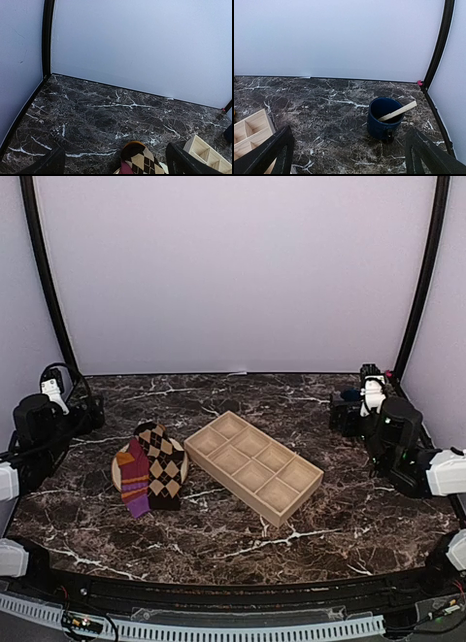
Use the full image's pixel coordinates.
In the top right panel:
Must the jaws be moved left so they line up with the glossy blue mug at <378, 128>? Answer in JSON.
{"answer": false}
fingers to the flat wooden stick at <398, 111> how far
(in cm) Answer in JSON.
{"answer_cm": 23.8}
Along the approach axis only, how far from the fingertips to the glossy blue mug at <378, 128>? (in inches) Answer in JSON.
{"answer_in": 4.8}
